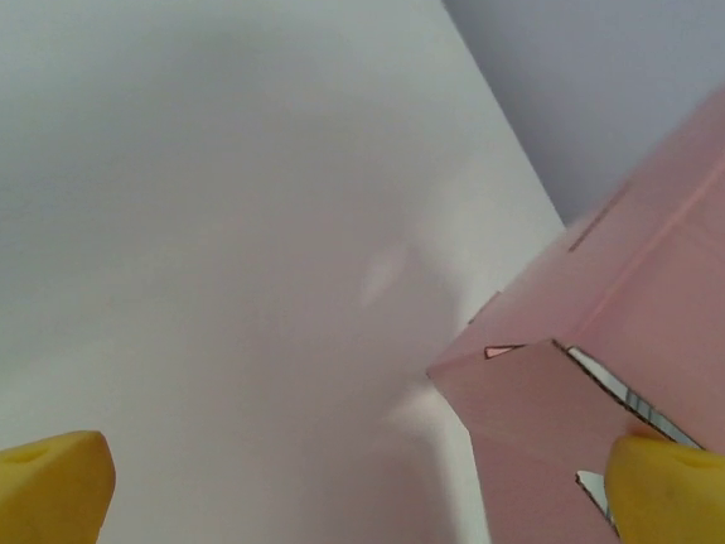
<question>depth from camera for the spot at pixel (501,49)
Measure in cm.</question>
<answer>The camera is 65.1 centimeters from the spot at pixel (501,49).</answer>
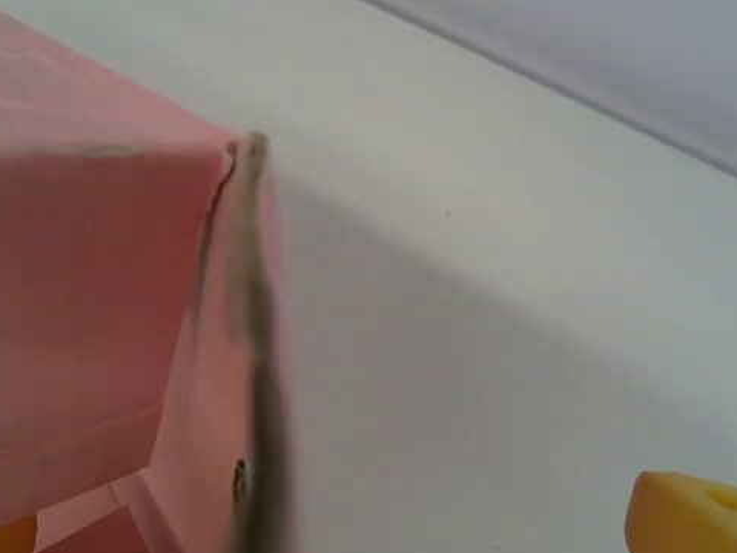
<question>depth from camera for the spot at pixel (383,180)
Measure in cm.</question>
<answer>The camera is 38.0 centimeters from the spot at pixel (383,180).</answer>
